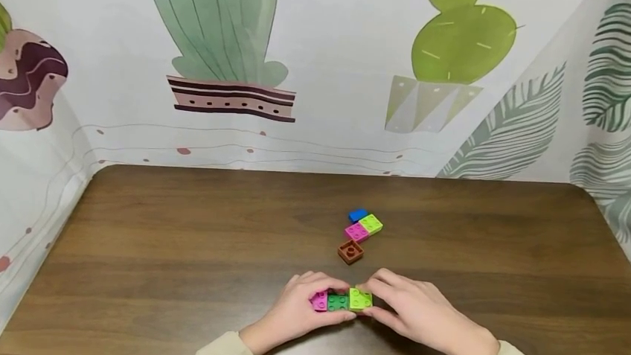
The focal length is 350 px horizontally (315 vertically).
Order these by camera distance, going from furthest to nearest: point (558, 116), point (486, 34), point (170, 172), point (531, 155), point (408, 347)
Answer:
point (170, 172)
point (531, 155)
point (558, 116)
point (408, 347)
point (486, 34)

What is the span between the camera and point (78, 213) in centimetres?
64.8

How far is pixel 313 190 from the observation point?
69.9 centimetres

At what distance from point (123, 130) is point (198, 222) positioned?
0.740 ft

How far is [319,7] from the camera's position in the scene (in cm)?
41.0

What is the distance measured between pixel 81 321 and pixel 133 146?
346 millimetres

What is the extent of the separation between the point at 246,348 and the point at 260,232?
0.23 metres

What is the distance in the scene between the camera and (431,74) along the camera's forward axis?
1.581 feet

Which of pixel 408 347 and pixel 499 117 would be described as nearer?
pixel 408 347

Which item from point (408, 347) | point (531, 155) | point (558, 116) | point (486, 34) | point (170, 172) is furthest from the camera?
point (170, 172)

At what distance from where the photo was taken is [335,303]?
521 mm

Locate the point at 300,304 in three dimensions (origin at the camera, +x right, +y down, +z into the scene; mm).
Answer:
(-21, 193, 471)

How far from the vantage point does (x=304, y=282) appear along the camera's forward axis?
49.7 centimetres

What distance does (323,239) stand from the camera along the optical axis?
619 mm

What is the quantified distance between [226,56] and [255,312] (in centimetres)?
41.8

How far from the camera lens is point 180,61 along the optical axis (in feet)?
1.61

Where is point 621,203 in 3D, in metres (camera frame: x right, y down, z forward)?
(0.549, 0.053, 0.626)

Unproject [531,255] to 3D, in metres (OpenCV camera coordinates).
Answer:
(0.379, 0.152, 0.605)

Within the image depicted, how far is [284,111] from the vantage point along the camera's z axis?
0.56 metres

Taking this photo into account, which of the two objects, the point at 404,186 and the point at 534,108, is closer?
the point at 534,108

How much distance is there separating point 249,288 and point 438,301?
28.9 centimetres

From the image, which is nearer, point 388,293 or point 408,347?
point 388,293

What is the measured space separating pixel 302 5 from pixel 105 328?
0.56 meters
